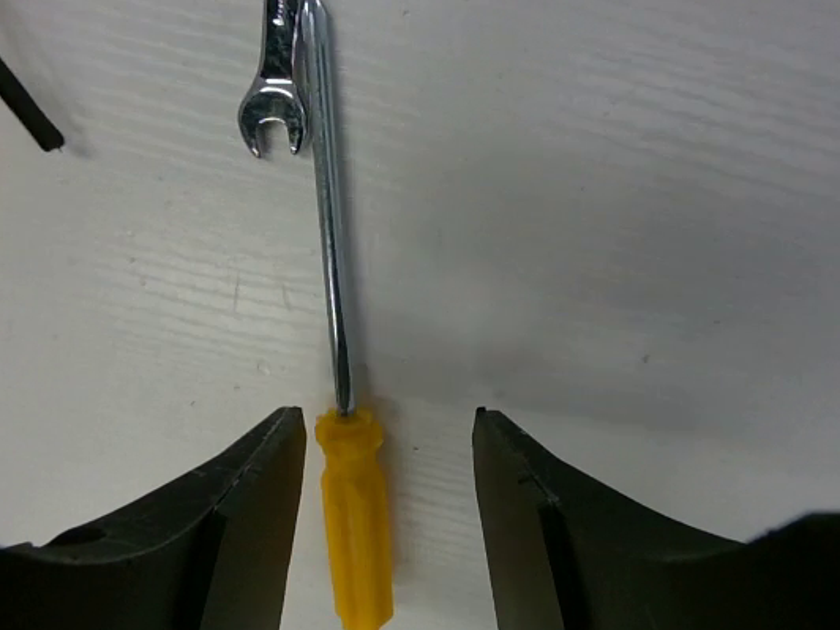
To fix the centring error on the silver wrench near (273,87), should the camera be rotated right or left? Answer: left
Should a planner that only sees the left half of the picture be able to grasp the silver wrench near (273,87)? Answer: yes
